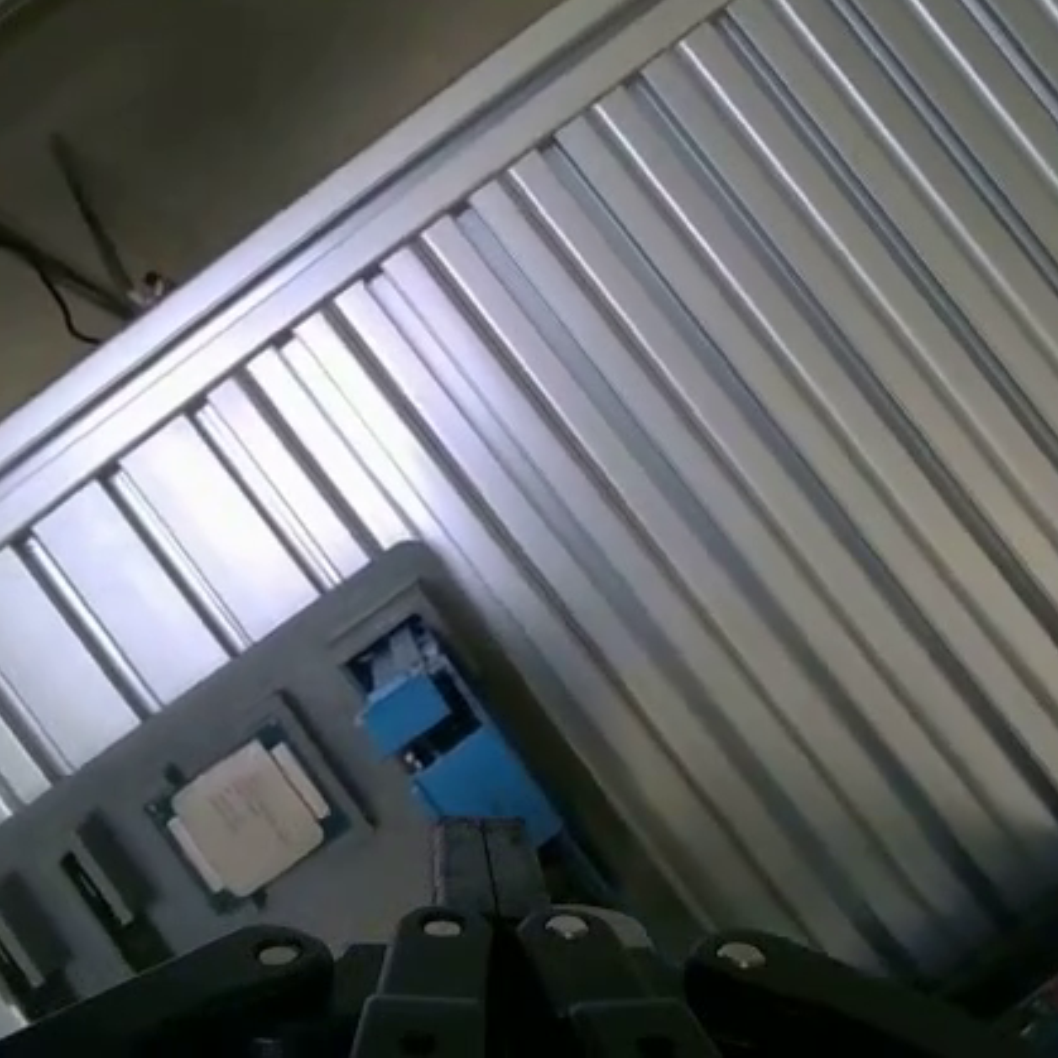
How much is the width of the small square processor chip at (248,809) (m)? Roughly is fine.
0.05 m
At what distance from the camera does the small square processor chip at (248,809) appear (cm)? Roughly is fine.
33 cm
